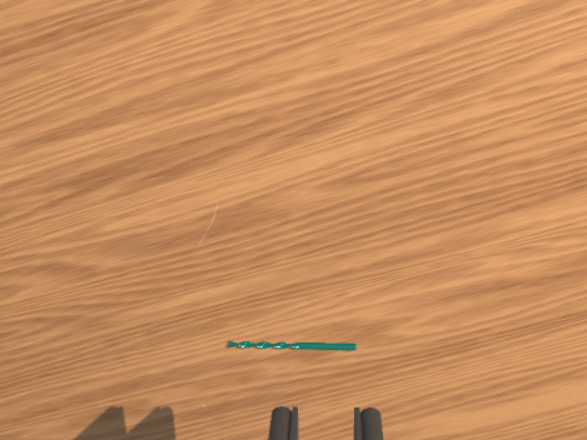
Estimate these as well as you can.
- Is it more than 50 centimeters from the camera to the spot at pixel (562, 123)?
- no
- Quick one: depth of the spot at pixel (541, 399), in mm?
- I'd estimate 275 millimeters.
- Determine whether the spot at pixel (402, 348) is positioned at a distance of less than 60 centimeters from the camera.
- yes
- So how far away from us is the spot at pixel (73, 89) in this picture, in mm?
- I'd say 225 millimeters.
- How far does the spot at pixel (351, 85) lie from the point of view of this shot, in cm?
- Somewhere near 22.1 centimeters.
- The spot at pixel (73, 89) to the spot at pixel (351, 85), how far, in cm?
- About 10.1 centimeters, straight-line.
